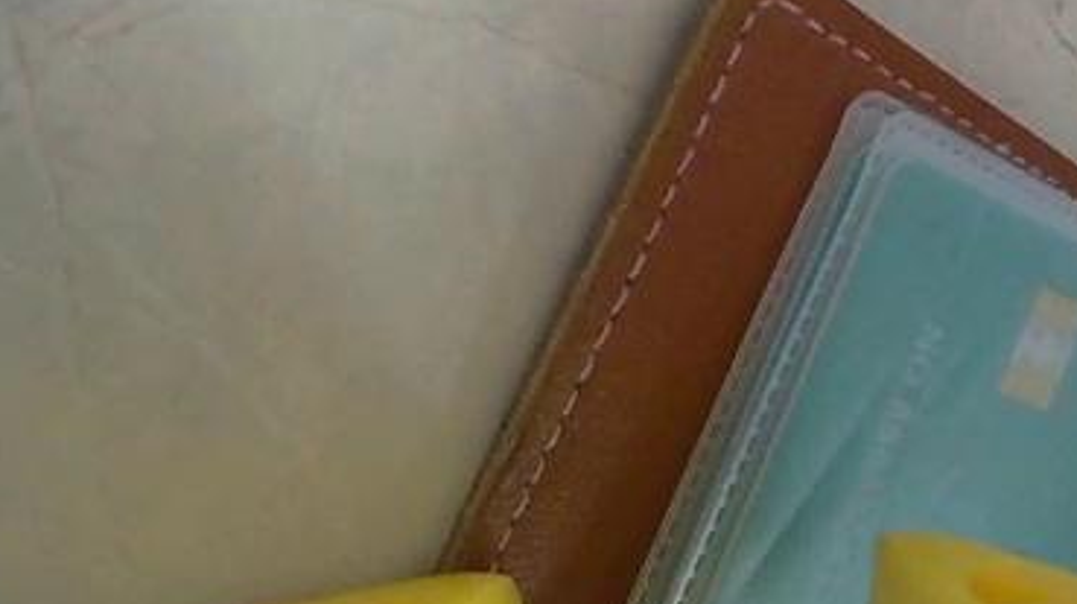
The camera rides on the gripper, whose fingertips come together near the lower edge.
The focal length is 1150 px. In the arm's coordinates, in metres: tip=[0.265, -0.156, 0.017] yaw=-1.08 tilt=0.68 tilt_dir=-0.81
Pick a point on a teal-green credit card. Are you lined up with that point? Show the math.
Teal-green credit card: pixel (982, 436)
Going straight down, the gripper lands at: (634, 568)
Gap right in the picture: about 0.039 m
Gap up in the picture: about 0.001 m
Picture right, in the arm's axes = (cos(yaw), sin(yaw)) = (cos(-1.08), sin(-1.08)) = (0.471, -0.882)
Picture up, in the arm's axes = (-sin(yaw), cos(yaw)) = (0.882, 0.471)
Move = gap right * picture right + gap up * picture up = 0.039 * (0.471, -0.882) + 0.001 * (0.882, 0.471) = (0.019, -0.034) m
New position = tip + move = (0.265, -0.156) + (0.019, -0.034) = (0.284, -0.190) m
Length of the move = sqrt(0.019^2 + (-0.034)^2) = 0.039 m
Lined up (within 0.02 m)? 0.039 >= 0.02, so no
